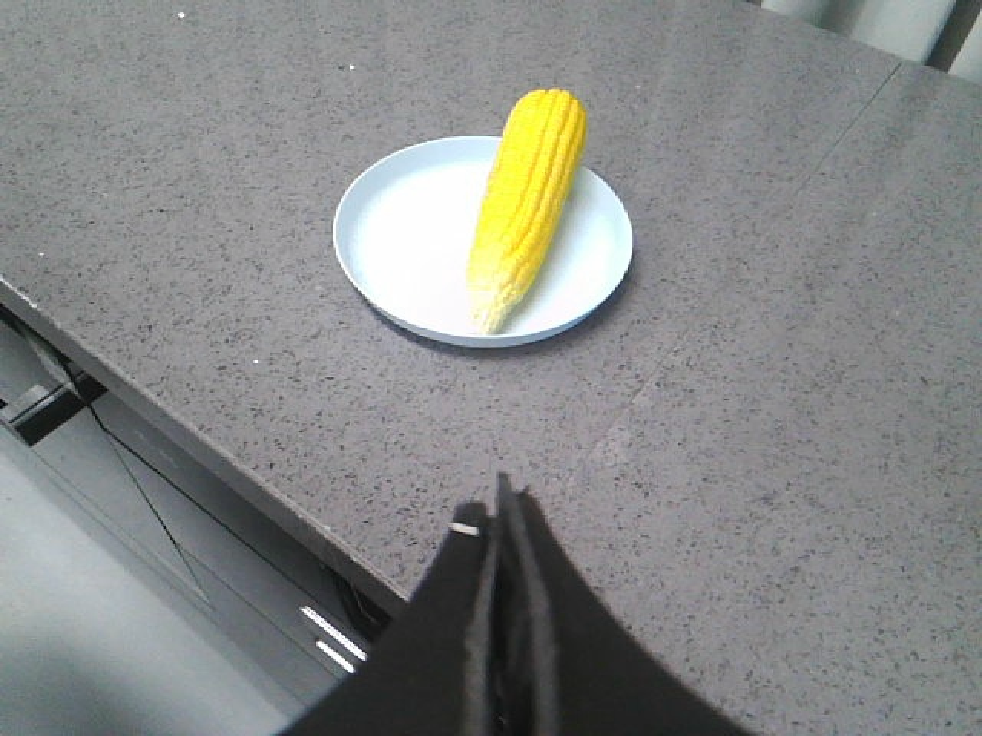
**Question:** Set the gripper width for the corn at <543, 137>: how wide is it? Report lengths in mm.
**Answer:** 46 millimetres wide.

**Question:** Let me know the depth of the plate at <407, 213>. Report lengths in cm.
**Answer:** The plate at <407, 213> sits about 49.6 centimetres away.

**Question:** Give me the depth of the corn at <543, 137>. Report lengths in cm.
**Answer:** Roughly 46.4 centimetres from the viewpoint.

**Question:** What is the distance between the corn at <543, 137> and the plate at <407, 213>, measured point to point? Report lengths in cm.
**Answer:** Somewhere around 10.2 centimetres.

